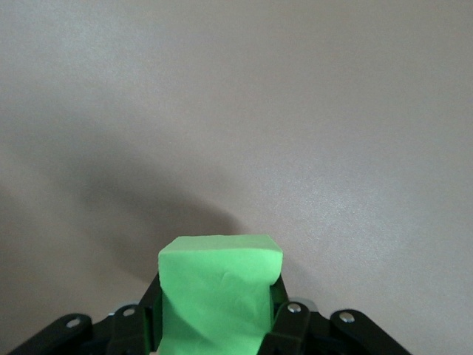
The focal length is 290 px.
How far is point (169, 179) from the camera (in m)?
0.236
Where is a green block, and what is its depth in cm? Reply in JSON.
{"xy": [217, 277], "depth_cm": 12.9}
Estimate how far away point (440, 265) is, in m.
0.238
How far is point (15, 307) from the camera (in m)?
0.231
